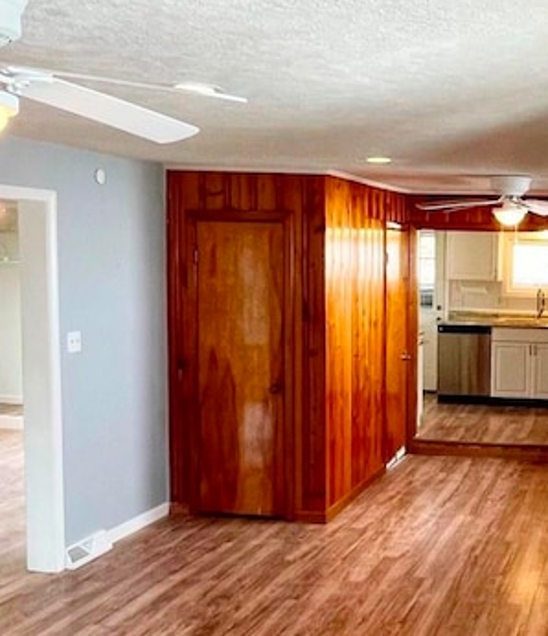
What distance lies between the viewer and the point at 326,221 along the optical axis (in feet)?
20.4

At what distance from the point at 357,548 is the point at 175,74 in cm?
352

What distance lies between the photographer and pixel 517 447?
8.61 meters

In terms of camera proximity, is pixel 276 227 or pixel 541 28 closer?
pixel 541 28

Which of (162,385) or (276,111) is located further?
(162,385)

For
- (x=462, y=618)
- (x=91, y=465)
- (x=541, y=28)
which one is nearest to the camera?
(x=541, y=28)

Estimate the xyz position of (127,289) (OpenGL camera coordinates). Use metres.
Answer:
(-0.86, 0.16, -5.93)

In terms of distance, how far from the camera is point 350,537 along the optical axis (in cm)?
594

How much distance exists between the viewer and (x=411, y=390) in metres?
8.73

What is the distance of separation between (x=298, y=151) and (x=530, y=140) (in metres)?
1.20

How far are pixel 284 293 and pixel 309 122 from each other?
2.36 m

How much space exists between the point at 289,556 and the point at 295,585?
52 centimetres

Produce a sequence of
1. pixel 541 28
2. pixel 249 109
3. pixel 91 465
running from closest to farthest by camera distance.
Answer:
pixel 541 28 < pixel 249 109 < pixel 91 465

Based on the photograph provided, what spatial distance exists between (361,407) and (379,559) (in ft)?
5.81

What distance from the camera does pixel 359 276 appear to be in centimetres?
702

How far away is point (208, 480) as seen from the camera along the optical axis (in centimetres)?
637

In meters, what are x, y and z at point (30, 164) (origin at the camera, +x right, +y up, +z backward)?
(-1.19, 0.75, -4.96)

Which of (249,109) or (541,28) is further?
(249,109)

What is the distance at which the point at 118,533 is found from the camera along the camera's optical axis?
19.0ft

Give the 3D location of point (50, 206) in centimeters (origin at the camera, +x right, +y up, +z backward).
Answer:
(-113, 56, -512)

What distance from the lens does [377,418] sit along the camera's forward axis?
758 centimetres

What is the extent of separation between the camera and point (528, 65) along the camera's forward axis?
278 centimetres

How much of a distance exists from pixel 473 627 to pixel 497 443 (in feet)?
14.8
